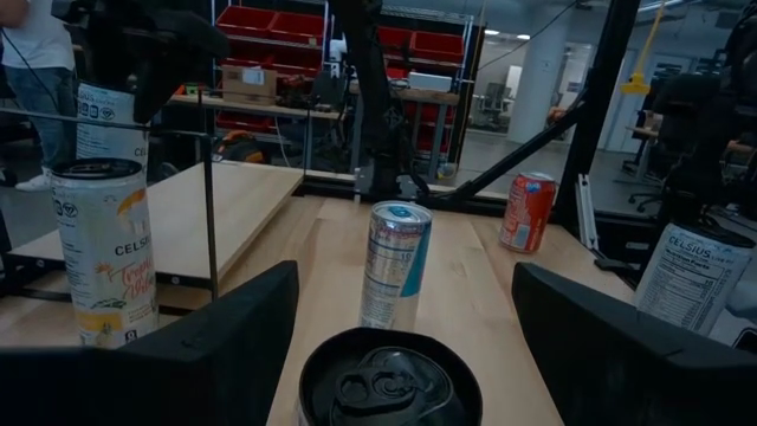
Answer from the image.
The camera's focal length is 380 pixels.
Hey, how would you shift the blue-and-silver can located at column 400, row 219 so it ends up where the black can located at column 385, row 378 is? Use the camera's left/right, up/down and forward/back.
left by 1.4 cm, then down by 4.8 cm, then back by 19.1 cm
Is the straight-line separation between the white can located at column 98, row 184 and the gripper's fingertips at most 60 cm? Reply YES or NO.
YES
